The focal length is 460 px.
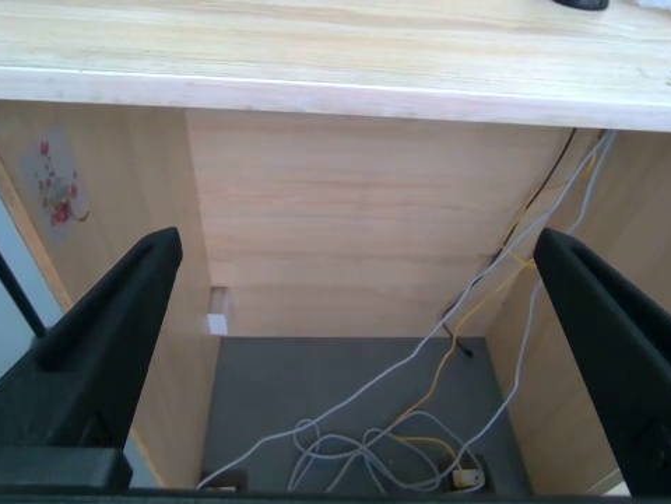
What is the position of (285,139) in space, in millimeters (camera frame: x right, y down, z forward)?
(-90, -205, 858)

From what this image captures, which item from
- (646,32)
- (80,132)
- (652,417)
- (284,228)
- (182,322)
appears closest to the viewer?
(652,417)

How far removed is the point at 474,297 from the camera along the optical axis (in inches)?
47.64

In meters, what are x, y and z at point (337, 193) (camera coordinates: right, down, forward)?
(0.005, -0.117, 0.953)

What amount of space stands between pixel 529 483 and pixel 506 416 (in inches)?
6.25

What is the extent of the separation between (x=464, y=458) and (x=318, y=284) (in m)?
0.546

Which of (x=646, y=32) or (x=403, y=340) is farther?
(x=403, y=340)

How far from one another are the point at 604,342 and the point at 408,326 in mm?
1214

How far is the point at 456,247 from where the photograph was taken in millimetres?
1083

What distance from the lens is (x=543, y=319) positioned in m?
1.059

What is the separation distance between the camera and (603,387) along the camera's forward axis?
10.3 centimetres

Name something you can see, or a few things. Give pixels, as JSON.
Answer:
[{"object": "cables", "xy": [369, 448]}]

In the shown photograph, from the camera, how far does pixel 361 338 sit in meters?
1.309

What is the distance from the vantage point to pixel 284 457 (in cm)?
109.1

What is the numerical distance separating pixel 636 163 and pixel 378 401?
0.776 meters

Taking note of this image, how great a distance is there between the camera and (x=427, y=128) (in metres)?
0.862

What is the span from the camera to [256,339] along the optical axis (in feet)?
4.213
